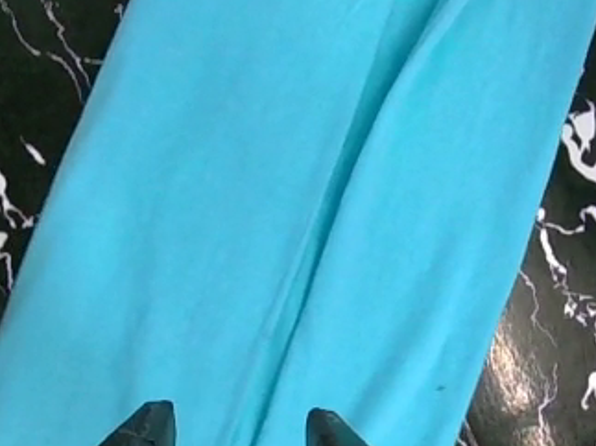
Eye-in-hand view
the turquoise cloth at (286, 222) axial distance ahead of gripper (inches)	6.5
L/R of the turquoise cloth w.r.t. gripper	right
